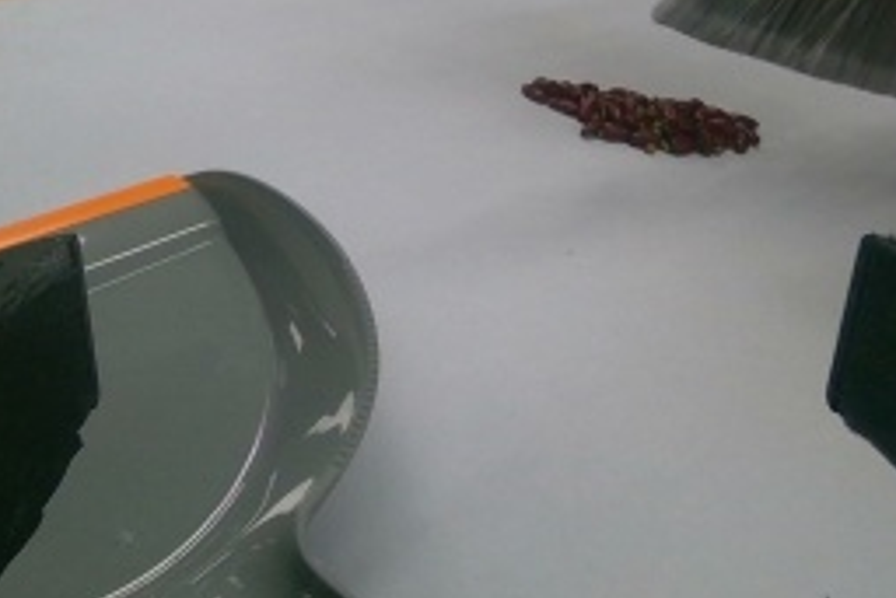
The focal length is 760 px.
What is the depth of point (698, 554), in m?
0.185
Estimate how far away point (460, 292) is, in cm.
25.0
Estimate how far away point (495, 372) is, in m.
0.223
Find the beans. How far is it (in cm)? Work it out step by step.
Pixel: (645, 117)
Edges: (548, 108), (756, 137)
Size in pixels = sqrt((756 - 548)**2 + (137 - 108)**2) = 210 px
Physical size ~ 10.5 cm
Distance from the camera = focal length * physical size / size in pixels = 760 * 10.5 / 210 = 38.0 cm
